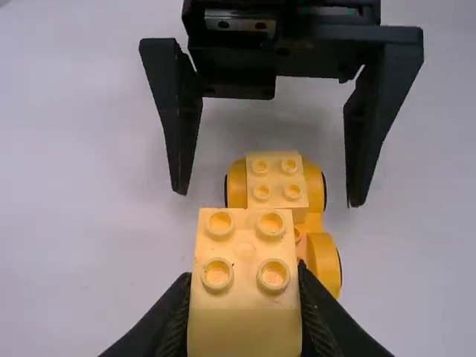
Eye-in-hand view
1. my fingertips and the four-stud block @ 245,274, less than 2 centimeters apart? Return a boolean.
True
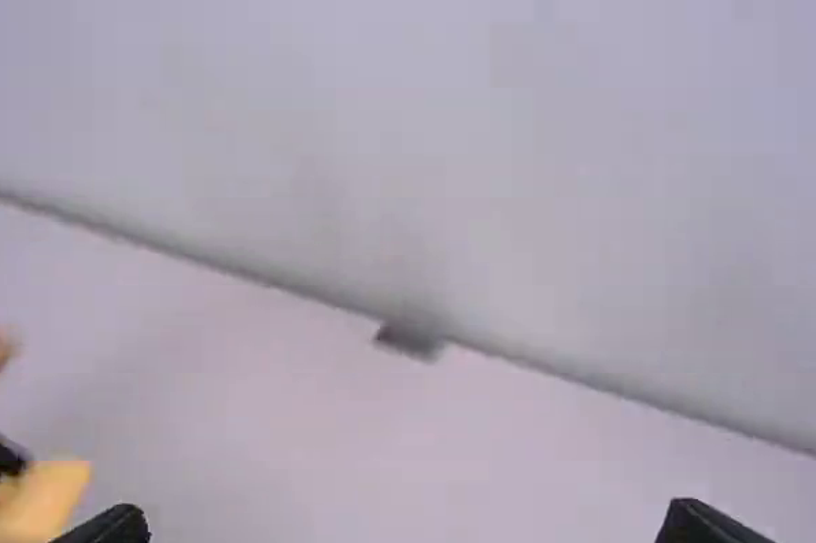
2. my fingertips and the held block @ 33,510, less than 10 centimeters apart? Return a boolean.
False
